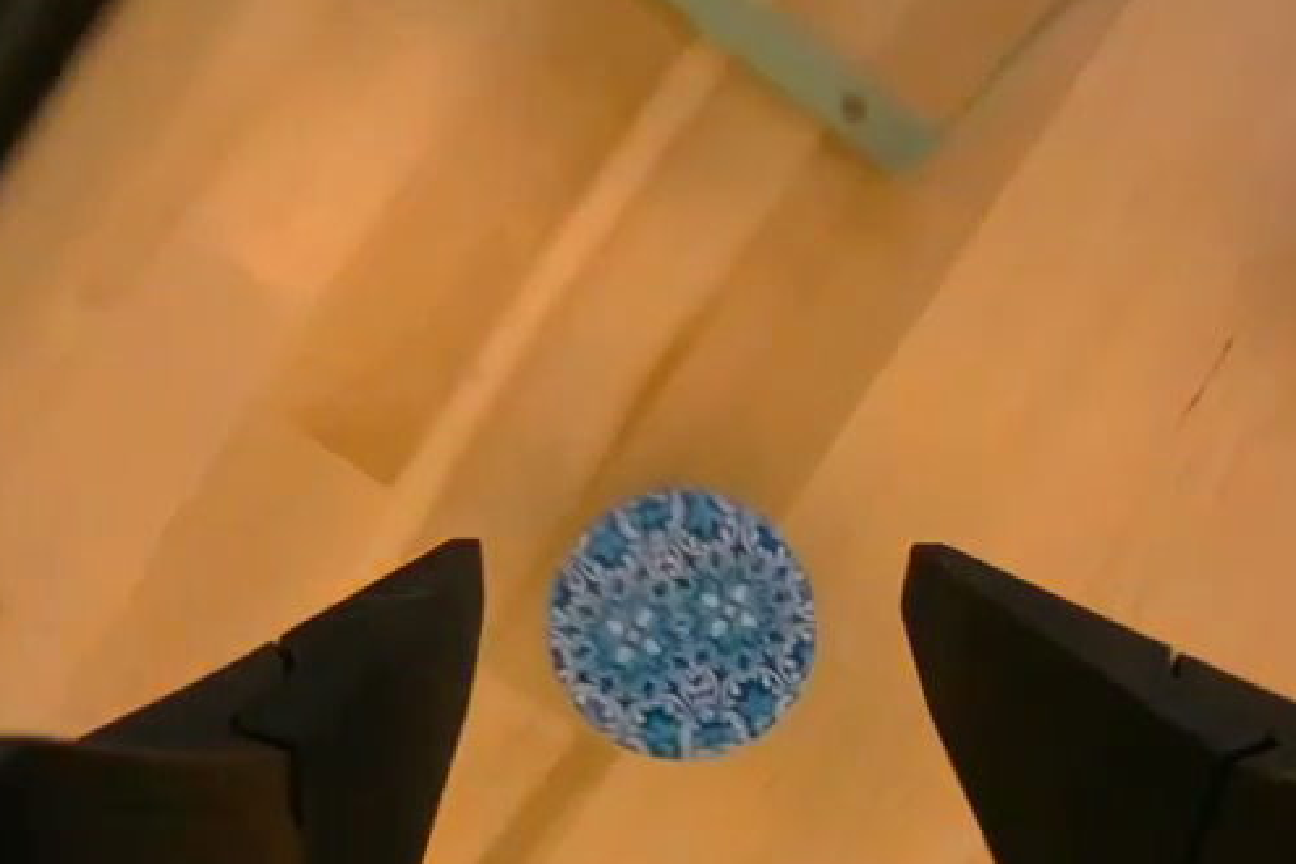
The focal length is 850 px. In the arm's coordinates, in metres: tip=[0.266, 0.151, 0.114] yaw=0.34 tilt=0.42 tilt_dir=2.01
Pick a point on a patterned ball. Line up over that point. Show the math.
Patterned ball: at (684, 600)
Where the gripper would land: (675, 536)
Offset right in the picture ≈ 0.002 m
Offset up in the picture ≈ -0.015 m
Picture right, in the arm's axes = (cos(yaw), sin(yaw)) = (cos(0.34), sin(0.34)) = (0.943, 0.333)
Picture up, in the arm's axes = (-sin(yaw), cos(yaw)) = (-0.333, 0.943)
Move = offset right × picture right + offset up × picture up = 0.002 × (0.943, 0.333) + (-0.015) × (-0.333, 0.943) = (0.007, -0.013) m
Target = tip + move = (0.266, 0.151) + (0.007, -0.013) = (0.273, 0.138) m
Distance to move = √(0.007² + (-0.013)²) = 0.015 m
Lined up to begin with (within 0.02 m)? 0.015 < 0.02, so yes
